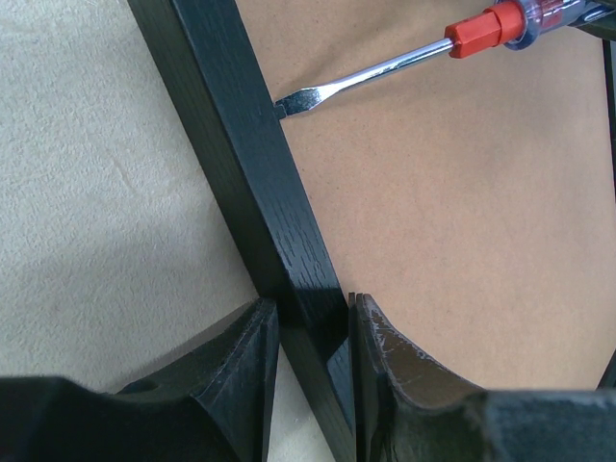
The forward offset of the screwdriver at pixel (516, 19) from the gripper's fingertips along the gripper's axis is 63 mm.
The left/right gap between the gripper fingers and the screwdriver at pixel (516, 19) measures 67 mm to the right.
